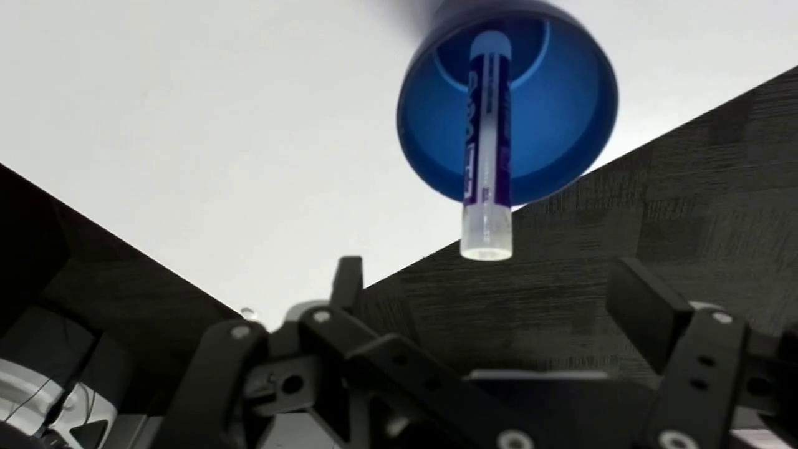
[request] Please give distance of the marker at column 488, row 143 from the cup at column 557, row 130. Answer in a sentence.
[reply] The cup lies at a distance from the marker of about 3.4 centimetres.
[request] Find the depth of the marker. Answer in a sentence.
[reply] From the viewpoint of this photo, the marker is 17.3 centimetres away.
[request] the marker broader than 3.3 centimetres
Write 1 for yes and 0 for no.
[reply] 0
